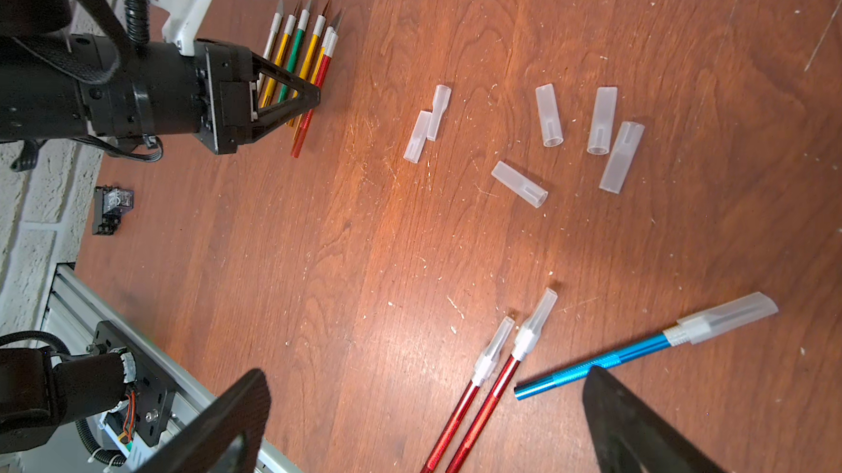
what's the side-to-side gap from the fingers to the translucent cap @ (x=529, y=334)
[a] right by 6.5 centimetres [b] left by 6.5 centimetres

[a]

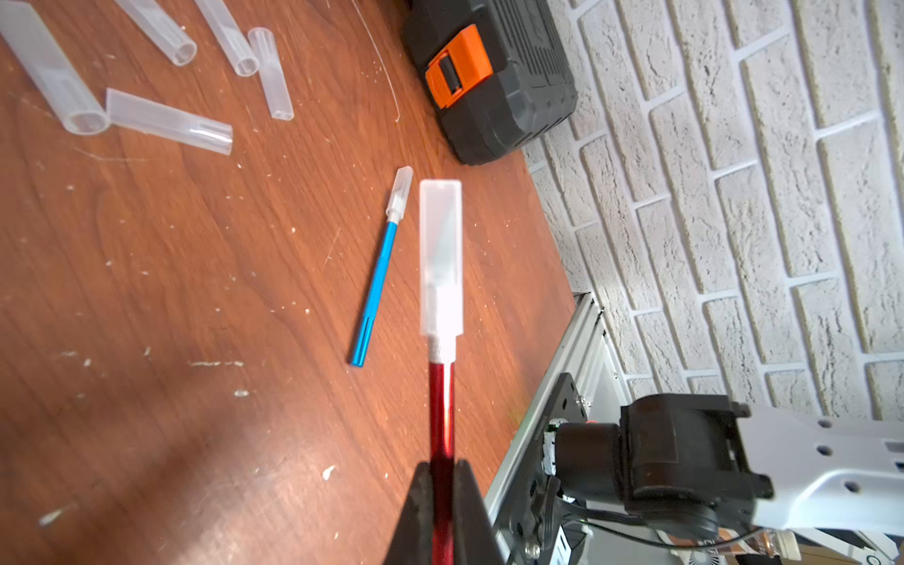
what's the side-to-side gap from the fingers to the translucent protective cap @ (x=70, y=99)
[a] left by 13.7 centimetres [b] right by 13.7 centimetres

[a]

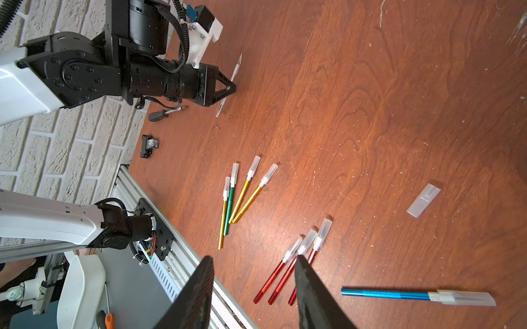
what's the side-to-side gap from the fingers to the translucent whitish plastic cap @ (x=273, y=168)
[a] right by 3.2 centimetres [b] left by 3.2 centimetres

[a]

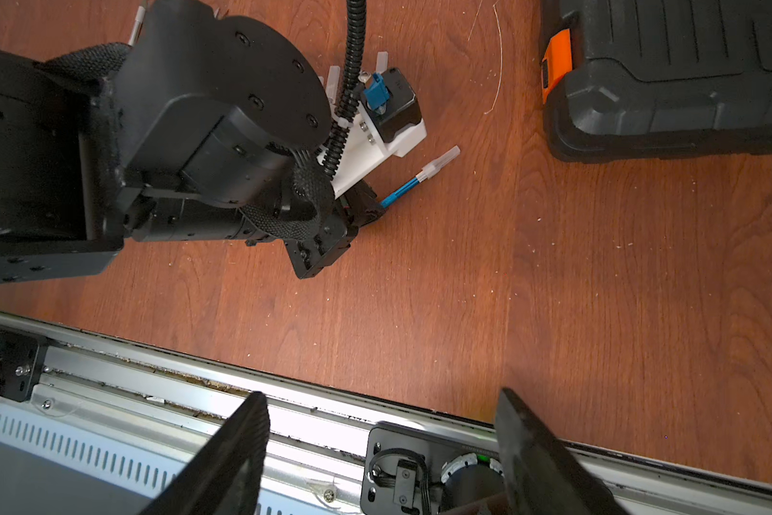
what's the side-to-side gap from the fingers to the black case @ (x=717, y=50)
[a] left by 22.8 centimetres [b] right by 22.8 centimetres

[b]

